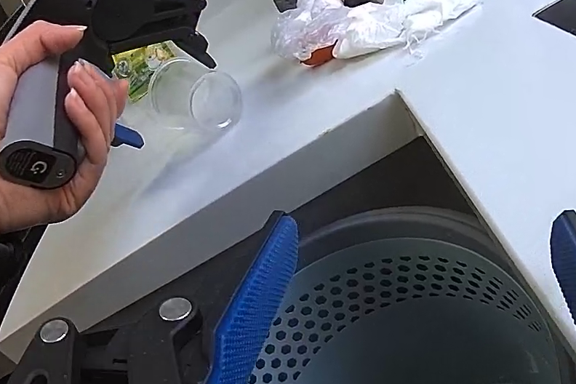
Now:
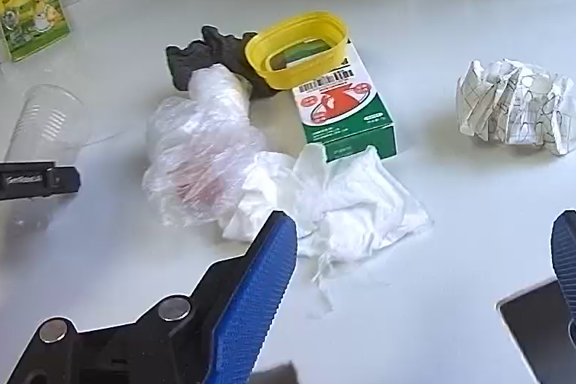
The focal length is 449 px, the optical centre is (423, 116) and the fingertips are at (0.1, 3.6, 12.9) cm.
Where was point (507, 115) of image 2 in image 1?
out of view
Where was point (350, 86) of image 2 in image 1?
out of view
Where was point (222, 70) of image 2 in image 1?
out of view
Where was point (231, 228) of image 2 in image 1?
[343, 45]
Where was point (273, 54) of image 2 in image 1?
out of view
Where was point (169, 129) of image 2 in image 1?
[288, 23]
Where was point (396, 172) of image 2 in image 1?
out of view
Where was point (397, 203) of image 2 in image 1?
[455, 0]
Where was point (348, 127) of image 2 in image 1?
out of view
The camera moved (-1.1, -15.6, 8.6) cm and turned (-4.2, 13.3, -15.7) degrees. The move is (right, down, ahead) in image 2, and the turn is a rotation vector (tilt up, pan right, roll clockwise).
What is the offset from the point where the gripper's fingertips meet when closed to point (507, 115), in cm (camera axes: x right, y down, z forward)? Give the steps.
Same point in image 1: out of view, so can't triangulate
Depth ≈ 24.4 cm
Right of the camera = (x - centre x) * depth / focal length = (507 - 423) * 24.4 / 449 = 4.6 cm
Down from the camera = (y - centre y) * depth / focal length = (115 - 116) * 24.4 / 449 = -0.1 cm
Offset = (right, down, depth) - fingertips = (4.6, -0.1, 24.4) - (0.1, 3.6, 12.9) = (4.5, -3.7, 11.5) cm
Between the fingers? no
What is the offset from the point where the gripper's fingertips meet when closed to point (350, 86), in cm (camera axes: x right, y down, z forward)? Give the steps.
Same point in image 1: out of view, so can't triangulate
Depth ≈ 28.4 cm
Right of the camera = (x - centre x) * depth / focal length = (350 - 423) * 28.4 / 449 = -4.6 cm
Down from the camera = (y - centre y) * depth / focal length = (86 - 116) * 28.4 / 449 = -1.9 cm
Offset = (right, down, depth) - fingertips = (-4.6, -1.9, 28.4) - (0.1, 3.6, 12.9) = (-4.7, -5.5, 15.5) cm
Between the fingers? no
